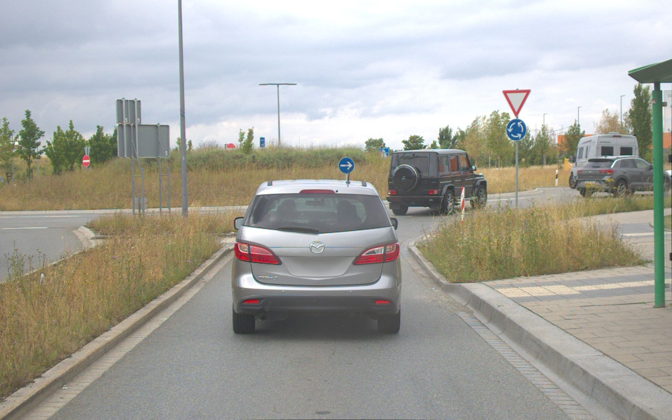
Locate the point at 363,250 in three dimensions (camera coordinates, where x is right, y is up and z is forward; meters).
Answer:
(0.29, -0.43, 11.64)

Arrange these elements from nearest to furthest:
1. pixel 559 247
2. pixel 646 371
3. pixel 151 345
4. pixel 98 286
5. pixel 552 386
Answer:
1. pixel 646 371
2. pixel 552 386
3. pixel 151 345
4. pixel 98 286
5. pixel 559 247

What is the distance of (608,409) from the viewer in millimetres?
8026

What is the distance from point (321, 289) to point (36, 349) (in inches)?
118

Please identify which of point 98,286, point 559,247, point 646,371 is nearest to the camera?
point 646,371

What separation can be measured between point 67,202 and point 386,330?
33.7m

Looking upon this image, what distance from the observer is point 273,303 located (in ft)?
38.0

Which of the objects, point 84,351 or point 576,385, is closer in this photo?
point 576,385

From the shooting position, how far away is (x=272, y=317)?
38.4ft

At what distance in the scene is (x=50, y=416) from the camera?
802 cm

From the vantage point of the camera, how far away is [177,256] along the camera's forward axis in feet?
62.9

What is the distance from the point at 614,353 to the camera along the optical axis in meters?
9.72

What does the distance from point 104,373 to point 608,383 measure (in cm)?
413

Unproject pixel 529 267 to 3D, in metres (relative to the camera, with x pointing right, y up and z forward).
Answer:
(2.87, -0.90, 17.57)

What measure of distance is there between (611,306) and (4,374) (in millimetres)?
6908

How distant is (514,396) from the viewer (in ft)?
29.3

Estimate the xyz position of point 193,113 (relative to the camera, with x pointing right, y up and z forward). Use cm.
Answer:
(-363, 238, 3109)

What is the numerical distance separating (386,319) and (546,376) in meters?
2.33

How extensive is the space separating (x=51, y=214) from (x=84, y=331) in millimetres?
31106

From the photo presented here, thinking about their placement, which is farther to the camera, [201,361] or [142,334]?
[142,334]

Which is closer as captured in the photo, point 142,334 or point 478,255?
point 142,334

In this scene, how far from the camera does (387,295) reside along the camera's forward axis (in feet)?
38.1

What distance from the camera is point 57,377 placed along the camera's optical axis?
29.7ft
